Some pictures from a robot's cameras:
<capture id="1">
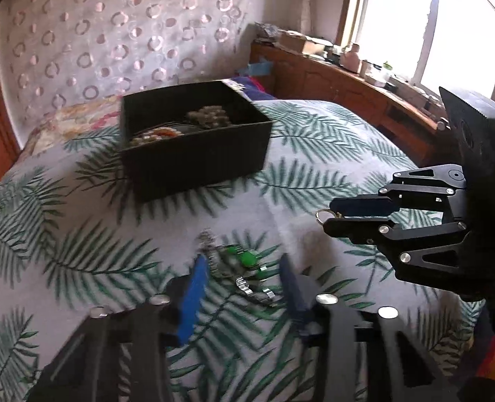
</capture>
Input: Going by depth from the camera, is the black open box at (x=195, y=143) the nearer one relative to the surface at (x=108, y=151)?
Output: yes
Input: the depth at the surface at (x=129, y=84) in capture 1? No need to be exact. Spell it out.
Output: fifty-eight inches
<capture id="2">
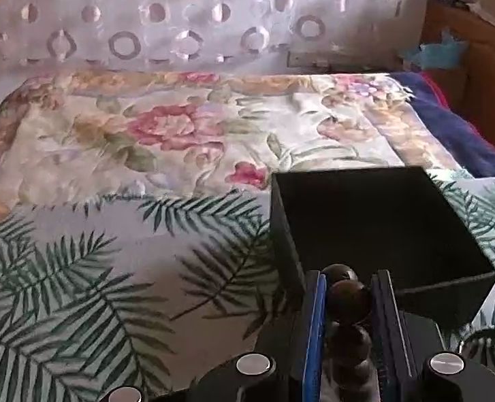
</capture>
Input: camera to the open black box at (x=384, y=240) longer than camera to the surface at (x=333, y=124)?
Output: no
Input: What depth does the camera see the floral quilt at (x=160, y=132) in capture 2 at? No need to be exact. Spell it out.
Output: forty-two inches
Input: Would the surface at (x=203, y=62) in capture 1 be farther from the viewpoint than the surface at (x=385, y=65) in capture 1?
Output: yes
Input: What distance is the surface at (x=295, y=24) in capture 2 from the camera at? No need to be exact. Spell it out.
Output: seventy-seven inches
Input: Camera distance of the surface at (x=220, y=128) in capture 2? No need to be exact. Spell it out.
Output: forty-three inches
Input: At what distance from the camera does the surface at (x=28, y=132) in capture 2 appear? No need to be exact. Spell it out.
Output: thirty-eight inches
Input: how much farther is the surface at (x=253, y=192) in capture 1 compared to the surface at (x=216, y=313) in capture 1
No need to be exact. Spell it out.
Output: three inches
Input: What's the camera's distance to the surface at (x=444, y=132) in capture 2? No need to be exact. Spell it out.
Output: forty-four inches
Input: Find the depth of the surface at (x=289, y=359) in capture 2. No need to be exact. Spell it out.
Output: three inches
